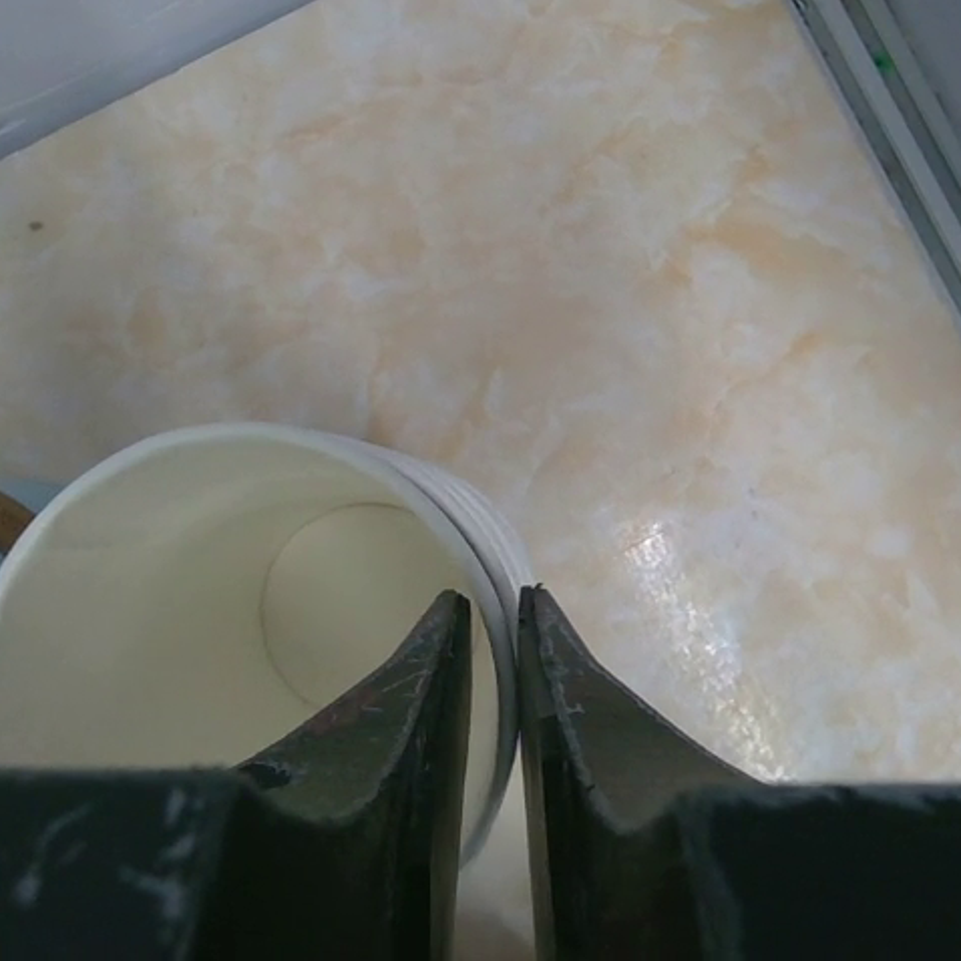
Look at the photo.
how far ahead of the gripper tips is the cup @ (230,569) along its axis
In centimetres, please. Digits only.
3.1

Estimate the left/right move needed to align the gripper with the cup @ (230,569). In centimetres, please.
left: 6.1

